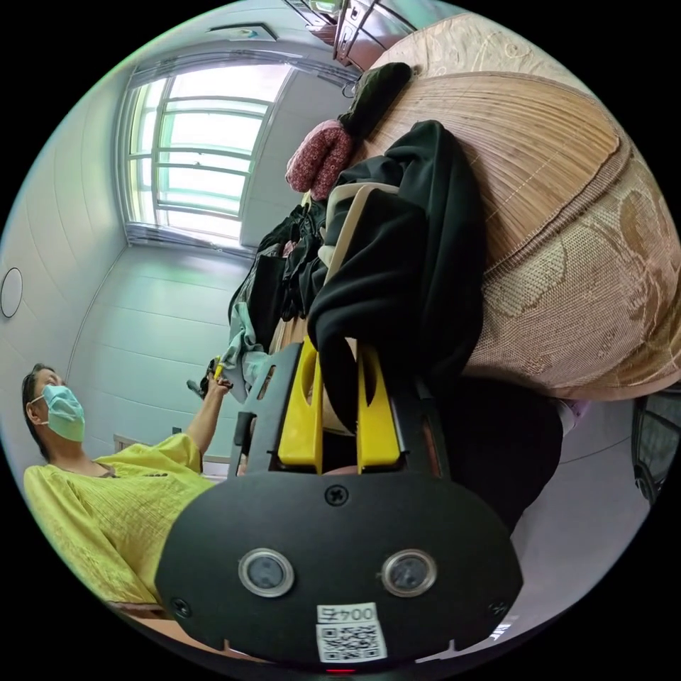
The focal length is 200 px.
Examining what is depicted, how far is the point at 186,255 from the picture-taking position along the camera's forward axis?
259.4cm

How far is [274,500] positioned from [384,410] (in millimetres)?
51

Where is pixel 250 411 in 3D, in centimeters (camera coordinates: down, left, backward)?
(2.7, 3.6, -7.4)

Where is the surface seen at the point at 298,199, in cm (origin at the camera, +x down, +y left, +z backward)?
(-192.6, 55.0, -217.7)

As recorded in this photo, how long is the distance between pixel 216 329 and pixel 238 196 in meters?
2.001

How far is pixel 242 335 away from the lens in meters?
1.051

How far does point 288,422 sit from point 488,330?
0.145 meters

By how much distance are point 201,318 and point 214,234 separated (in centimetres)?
148.7

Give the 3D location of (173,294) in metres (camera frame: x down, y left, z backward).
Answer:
(-0.784, 2.539, -2.327)

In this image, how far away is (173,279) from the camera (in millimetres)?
2384

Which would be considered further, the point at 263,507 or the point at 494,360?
the point at 494,360

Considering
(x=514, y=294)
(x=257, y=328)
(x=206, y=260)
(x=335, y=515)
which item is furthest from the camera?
(x=206, y=260)

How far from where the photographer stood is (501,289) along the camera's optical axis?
0.111 metres

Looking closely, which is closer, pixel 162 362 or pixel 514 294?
pixel 514 294

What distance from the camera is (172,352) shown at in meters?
2.089

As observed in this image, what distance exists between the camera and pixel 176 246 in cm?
248.1

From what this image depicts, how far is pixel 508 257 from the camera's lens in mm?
104

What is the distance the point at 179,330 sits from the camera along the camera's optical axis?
222.6 cm

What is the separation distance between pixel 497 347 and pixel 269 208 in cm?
306.9

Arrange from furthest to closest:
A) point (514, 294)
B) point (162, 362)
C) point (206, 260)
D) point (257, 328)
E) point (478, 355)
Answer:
point (206, 260)
point (162, 362)
point (257, 328)
point (478, 355)
point (514, 294)

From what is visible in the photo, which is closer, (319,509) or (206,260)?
(319,509)

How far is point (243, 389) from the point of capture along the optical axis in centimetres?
109.5

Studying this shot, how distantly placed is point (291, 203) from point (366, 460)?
2986 mm
